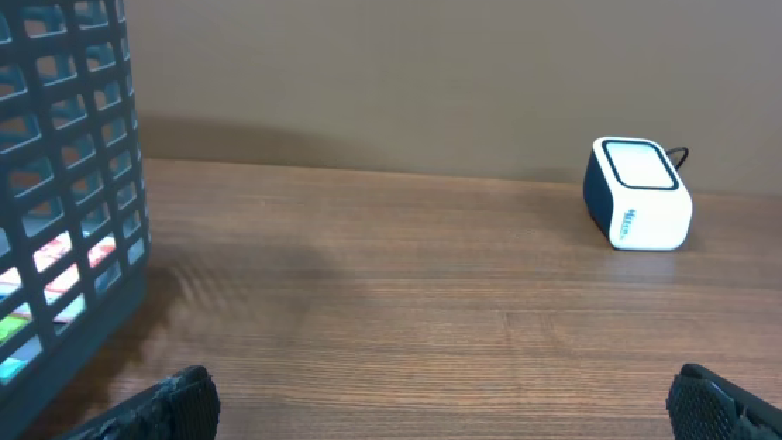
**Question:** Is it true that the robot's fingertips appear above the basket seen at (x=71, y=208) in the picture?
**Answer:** no

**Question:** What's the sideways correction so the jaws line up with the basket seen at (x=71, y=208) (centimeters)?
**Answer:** 21.7 cm left

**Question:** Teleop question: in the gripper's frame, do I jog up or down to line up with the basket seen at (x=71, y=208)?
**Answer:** down

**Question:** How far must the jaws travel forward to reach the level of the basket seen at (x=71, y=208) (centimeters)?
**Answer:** 16.8 cm

